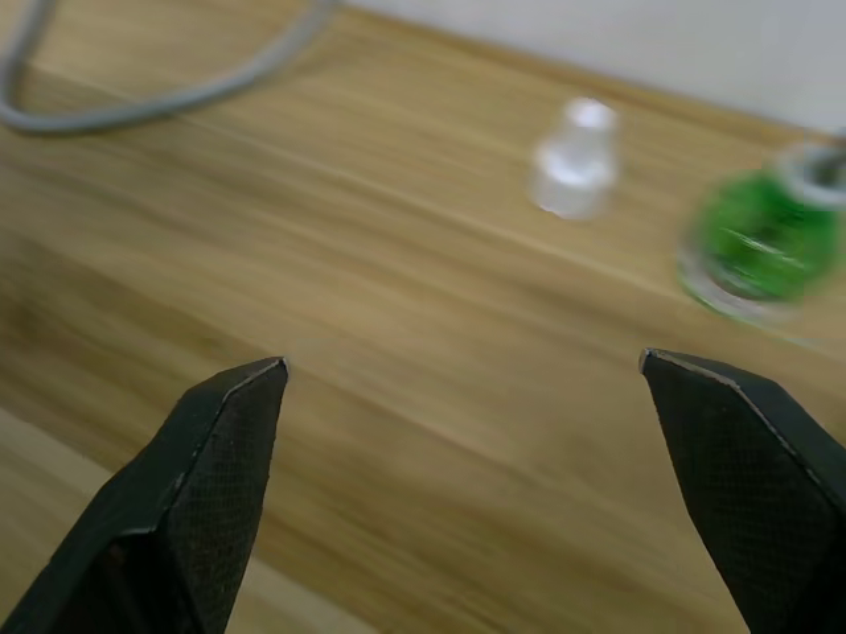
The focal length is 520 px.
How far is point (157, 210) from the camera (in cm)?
19.8
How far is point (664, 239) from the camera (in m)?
0.174
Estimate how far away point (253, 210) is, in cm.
19.4
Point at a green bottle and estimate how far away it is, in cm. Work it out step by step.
Location: (762, 245)
Endpoints: (728, 182), (822, 277)
Size in the image = sqrt((822 - 728)**2 + (277 - 182)**2) = 134 px
True size ~ 3.8 cm
Depth = focal length * true size / size in the image = 520 * 3.8 / 134 = 14.7 cm
